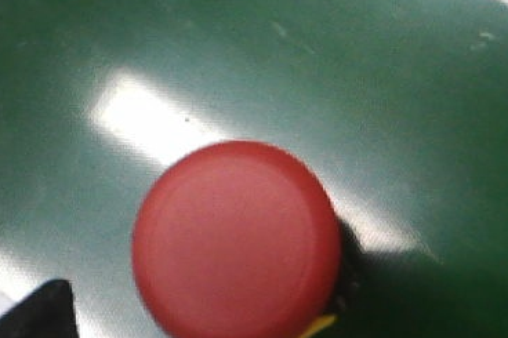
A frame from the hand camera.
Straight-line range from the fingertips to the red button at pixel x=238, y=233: 21 millimeters.
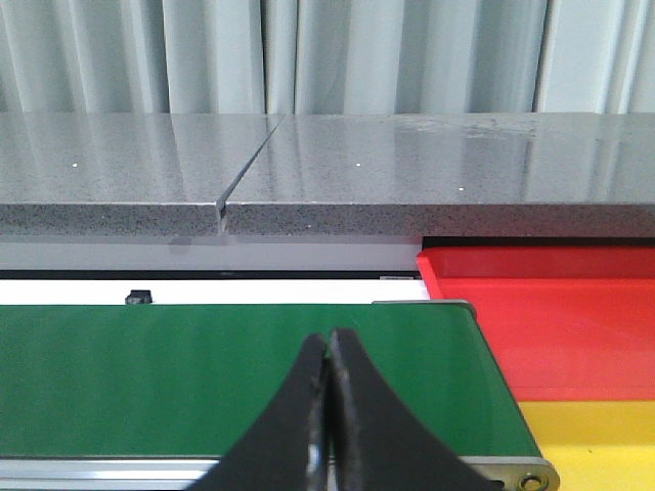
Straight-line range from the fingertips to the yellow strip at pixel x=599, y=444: 312 millimeters.
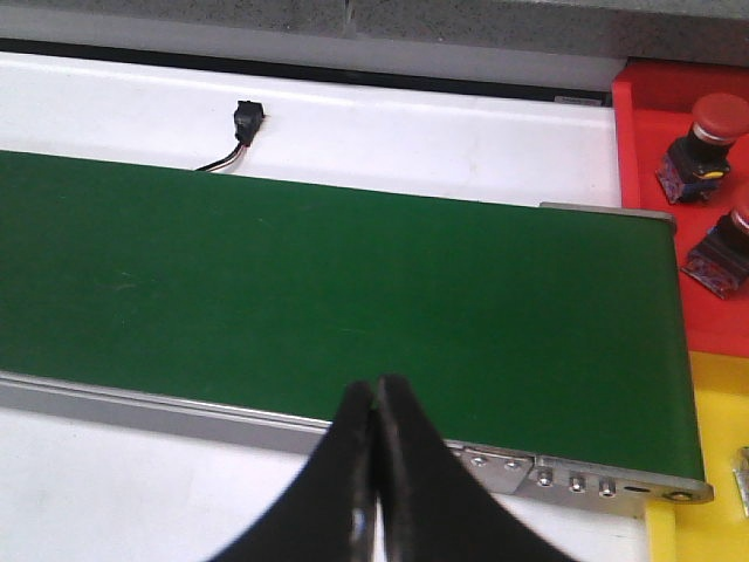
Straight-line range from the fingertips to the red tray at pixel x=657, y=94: 447 millimeters.
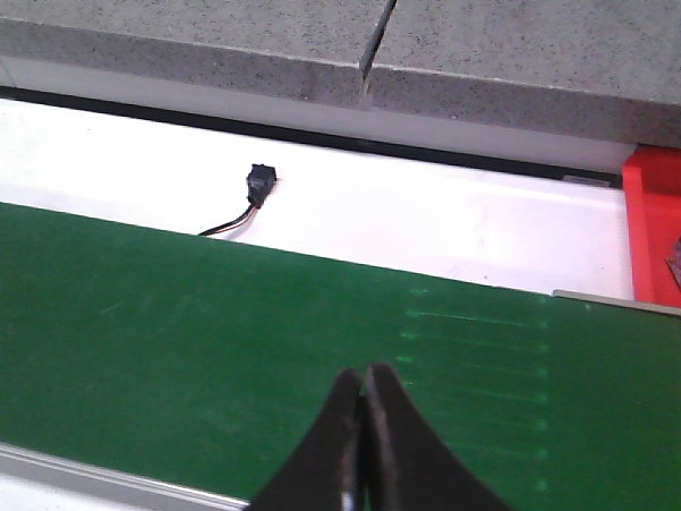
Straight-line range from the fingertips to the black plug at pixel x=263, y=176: 380 millimeters.
